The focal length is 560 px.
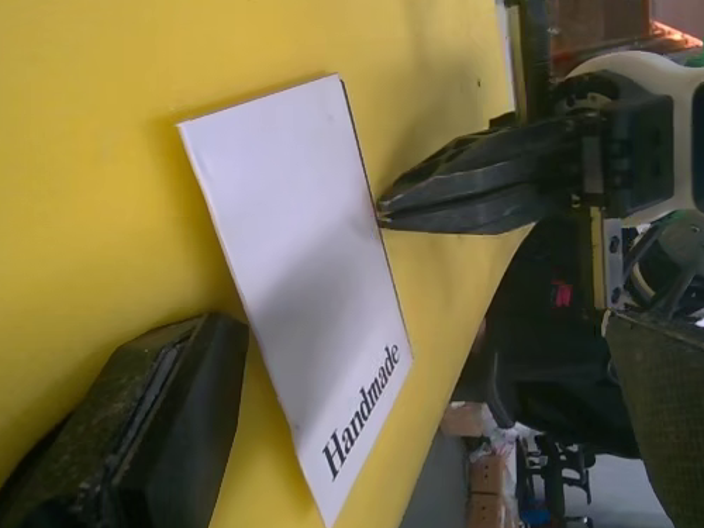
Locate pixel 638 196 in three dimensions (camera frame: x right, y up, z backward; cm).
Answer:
(8.7, 2.0, -16.7)

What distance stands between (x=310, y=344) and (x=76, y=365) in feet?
0.145

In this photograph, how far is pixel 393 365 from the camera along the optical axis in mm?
145

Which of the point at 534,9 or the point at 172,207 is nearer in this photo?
the point at 172,207

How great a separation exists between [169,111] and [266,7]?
39 millimetres

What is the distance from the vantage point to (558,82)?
18.6 cm

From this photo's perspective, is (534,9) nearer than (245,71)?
No

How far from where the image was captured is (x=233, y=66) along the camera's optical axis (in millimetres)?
102

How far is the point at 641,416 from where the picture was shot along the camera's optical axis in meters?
0.085

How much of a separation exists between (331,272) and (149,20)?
0.057 metres

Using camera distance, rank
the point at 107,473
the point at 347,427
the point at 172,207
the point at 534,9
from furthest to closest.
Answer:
the point at 534,9, the point at 347,427, the point at 172,207, the point at 107,473

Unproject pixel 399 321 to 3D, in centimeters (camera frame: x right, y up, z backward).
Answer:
(1.3, -1.6, -15.3)

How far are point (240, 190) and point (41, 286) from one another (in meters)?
0.034

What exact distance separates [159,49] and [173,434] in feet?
0.193

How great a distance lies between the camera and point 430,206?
0.491ft

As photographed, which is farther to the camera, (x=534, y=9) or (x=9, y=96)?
(x=534, y=9)

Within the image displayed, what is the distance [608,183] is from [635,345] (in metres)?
0.090

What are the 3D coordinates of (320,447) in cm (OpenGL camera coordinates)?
(-0.6, -3.5, -10.7)

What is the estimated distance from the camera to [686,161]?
16.7 centimetres

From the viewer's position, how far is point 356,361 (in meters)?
0.126

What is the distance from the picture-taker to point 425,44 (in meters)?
0.208

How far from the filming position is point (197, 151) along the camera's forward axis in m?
0.087

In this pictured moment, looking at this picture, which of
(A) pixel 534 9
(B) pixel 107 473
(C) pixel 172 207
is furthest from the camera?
(A) pixel 534 9
